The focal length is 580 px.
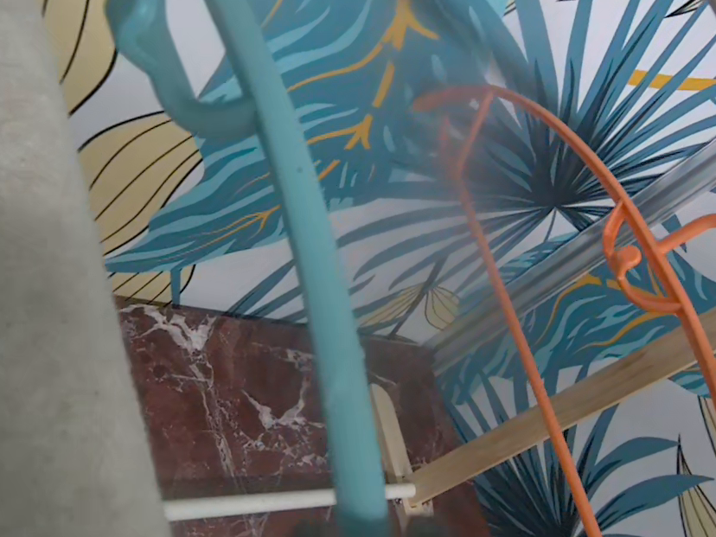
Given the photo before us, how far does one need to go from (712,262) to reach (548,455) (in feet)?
0.963

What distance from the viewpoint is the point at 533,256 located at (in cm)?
74.8

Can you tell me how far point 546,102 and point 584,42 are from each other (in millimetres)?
61

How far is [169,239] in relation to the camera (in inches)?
19.29

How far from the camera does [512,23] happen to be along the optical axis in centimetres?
41.9

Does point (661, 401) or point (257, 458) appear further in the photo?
point (661, 401)

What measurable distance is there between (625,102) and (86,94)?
0.468m

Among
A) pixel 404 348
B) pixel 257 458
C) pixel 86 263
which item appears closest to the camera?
pixel 86 263

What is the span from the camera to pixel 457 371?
86.3cm

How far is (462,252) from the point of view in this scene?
0.682 meters

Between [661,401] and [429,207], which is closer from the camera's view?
[429,207]

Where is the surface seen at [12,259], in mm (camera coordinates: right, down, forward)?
(-83, -2, 140)

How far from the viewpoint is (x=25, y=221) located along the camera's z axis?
146mm

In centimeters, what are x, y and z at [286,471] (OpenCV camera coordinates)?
(-6.5, 17.1, 55.2)

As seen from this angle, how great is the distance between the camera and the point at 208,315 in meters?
0.575

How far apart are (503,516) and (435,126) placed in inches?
20.64

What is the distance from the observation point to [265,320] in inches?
25.74

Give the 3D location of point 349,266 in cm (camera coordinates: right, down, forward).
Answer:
(-0.9, -0.4, 62.5)

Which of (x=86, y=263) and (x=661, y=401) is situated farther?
(x=661, y=401)

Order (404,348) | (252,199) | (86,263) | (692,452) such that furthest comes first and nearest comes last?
(404,348) > (692,452) > (252,199) > (86,263)

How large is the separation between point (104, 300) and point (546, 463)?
0.710 m

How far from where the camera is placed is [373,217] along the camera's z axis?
1.859ft

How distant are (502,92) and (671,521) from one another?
0.477 m
